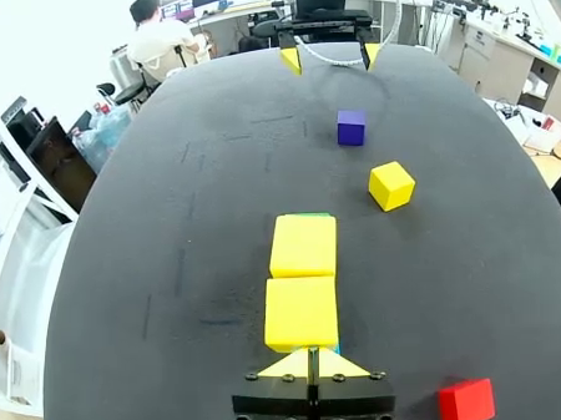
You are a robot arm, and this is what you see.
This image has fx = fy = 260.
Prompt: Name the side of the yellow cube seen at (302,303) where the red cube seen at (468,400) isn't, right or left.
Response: left

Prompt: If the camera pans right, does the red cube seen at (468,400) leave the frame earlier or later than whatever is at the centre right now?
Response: later

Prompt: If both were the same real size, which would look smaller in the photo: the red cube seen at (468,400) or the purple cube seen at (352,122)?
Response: the purple cube

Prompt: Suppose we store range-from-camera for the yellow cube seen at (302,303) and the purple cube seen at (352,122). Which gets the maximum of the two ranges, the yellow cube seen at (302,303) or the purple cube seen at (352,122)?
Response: the purple cube

